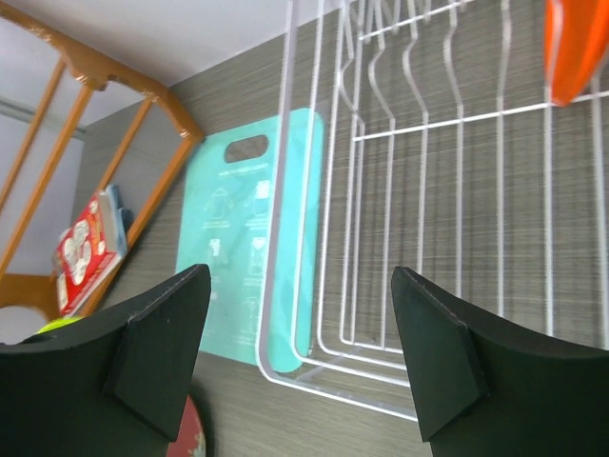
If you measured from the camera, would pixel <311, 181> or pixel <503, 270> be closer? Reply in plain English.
Of pixel <311, 181> and pixel <503, 270>, nearest the camera position is pixel <503, 270>.

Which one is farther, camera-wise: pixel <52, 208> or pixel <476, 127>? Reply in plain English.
Comparing pixel <52, 208> with pixel <476, 127>, the object at greater depth is pixel <52, 208>.

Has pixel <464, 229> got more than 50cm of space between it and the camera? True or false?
False.

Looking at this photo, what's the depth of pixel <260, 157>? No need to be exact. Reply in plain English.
The image puts pixel <260, 157> at a depth of 48cm.

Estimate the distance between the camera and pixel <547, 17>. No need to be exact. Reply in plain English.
The camera sees pixel <547, 17> at a depth of 29cm.

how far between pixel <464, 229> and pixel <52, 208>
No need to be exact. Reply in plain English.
The direct distance between pixel <464, 229> and pixel <52, 208> works out to 82cm.

